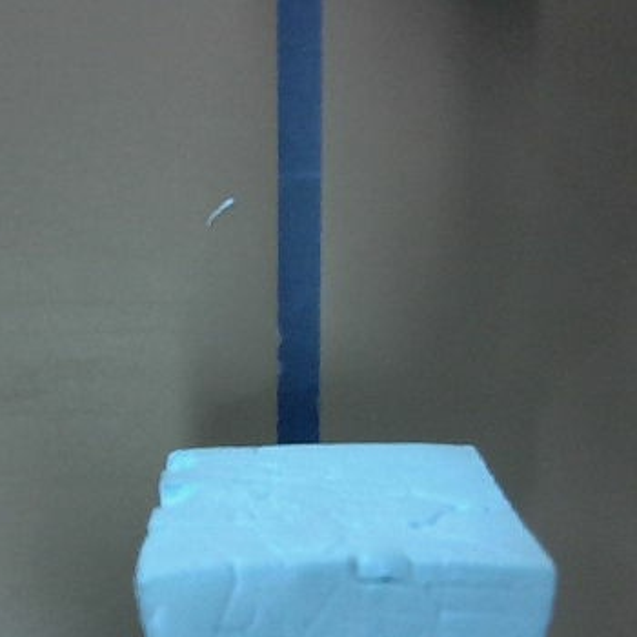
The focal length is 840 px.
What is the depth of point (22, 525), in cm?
22.2
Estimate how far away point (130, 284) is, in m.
0.212
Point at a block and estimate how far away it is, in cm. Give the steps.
Position in the image: (344, 601)
Opposite edges: (141, 614), (550, 614)
Span in the image = 550 − 141 = 409 px
True span ≈ 6.1 cm
Distance = focal length × true span / span in the image = 840 × 6.1 / 409 = 12.5 cm
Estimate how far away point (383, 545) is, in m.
0.128
